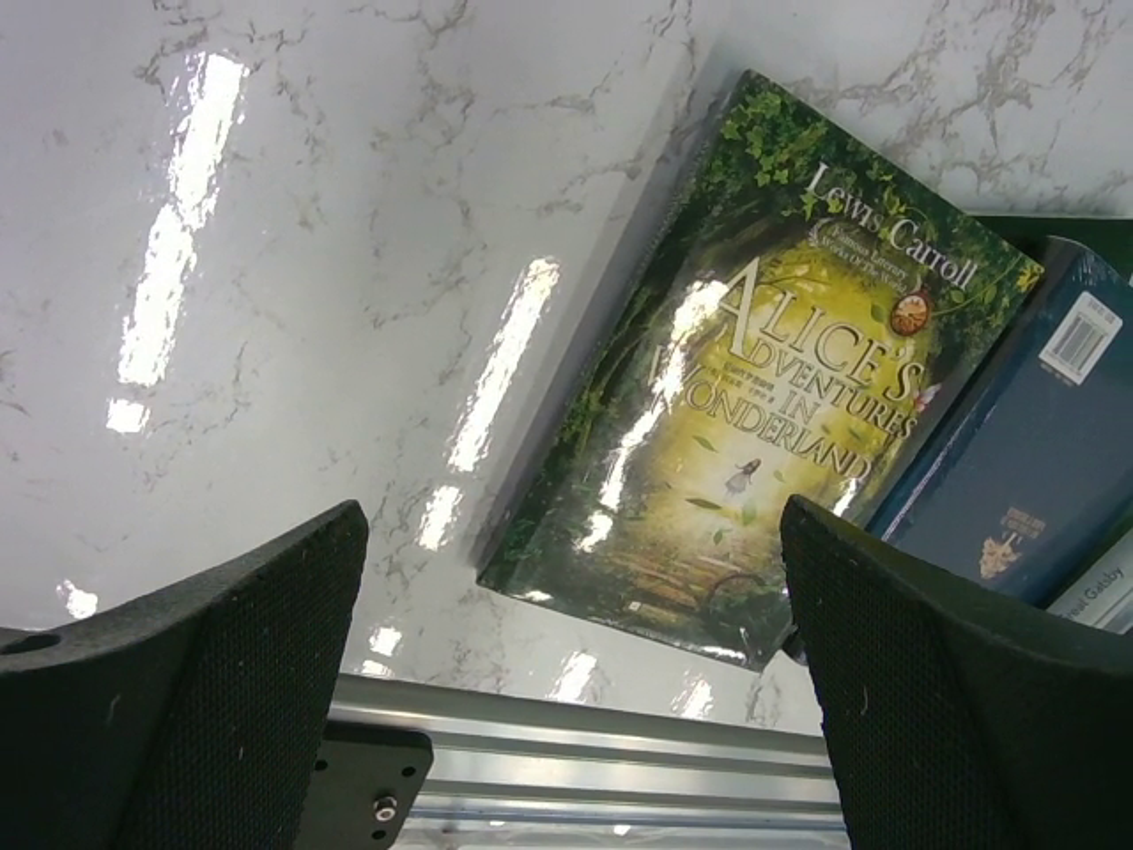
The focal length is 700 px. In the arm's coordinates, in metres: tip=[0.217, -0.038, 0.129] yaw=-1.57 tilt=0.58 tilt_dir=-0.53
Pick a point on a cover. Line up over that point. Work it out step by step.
Cover: pixel (816, 305)
Spot straight below the gripper: (467, 362)
Error right in the image ≈ 0.128 m
Error up in the image ≈ 0.018 m
Image right, in the arm's axes = (cos(yaw), sin(yaw)) = (cos(-1.57), sin(-1.57)) = (0.001, -1.000)
Image up, in the arm's axes = (-sin(yaw), cos(yaw)) = (1.000, 0.001)
Move = error right * image right + error up * image up = 0.128 * (0.001, -1.000) + 0.018 * (1.000, 0.001) = (0.018, -0.128) m
New position = tip + move = (0.217, -0.038) + (0.018, -0.128) = (0.235, -0.166) m
Distance to move = sqrt(0.018^2 + (-0.128)^2) = 0.129 m
Lined up before the move (within 0.02 m)? 0.129 >= 0.02, so no
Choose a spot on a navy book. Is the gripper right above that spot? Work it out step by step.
Navy book: pixel (1020, 482)
Spot straight below the gripper: (467, 362)
Error right in the image ≈ 0.247 m
Error up in the image ≈ -0.071 m
Image right, in the arm's axes = (cos(yaw), sin(yaw)) = (cos(-1.57), sin(-1.57)) = (0.001, -1.000)
Image up, in the arm's axes = (-sin(yaw), cos(yaw)) = (1.000, 0.001)
Move = error right * image right + error up * image up = 0.247 * (0.001, -1.000) + (-0.071) * (1.000, 0.001) = (-0.071, -0.247) m
New position = tip + move = (0.217, -0.038) + (-0.071, -0.247) = (0.146, -0.285) m
Distance to move = sqrt((-0.071)^2 + (-0.247)^2) = 0.257 m
Lined up (within 0.02 m)? 0.257 >= 0.02, so no
